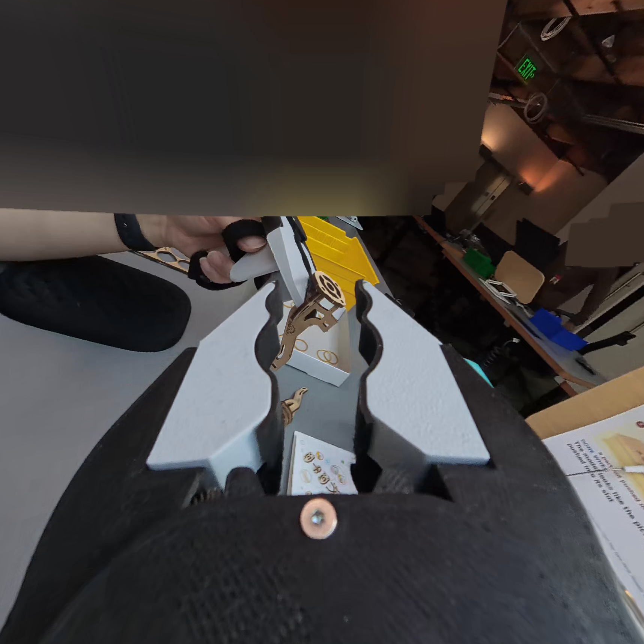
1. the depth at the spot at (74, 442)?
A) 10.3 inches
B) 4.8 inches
A
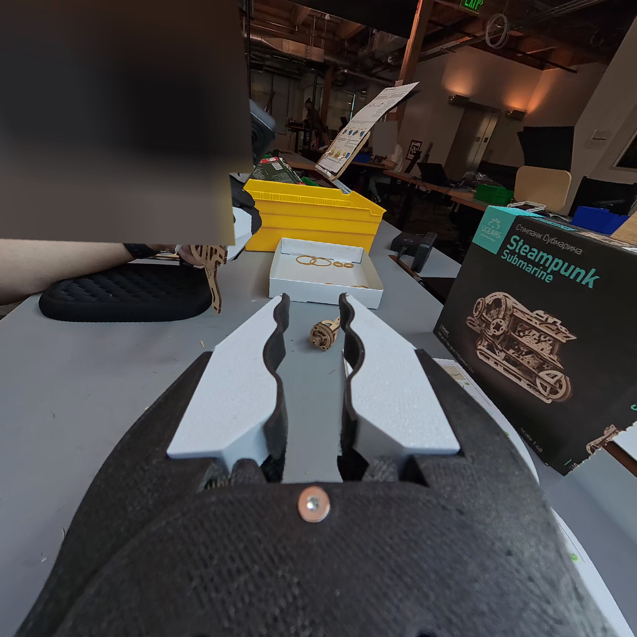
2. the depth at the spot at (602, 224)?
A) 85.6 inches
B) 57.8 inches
B
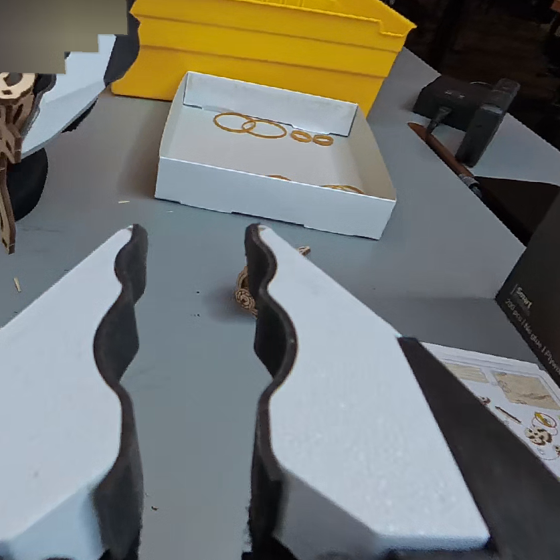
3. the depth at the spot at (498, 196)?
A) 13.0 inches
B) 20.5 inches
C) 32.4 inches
B
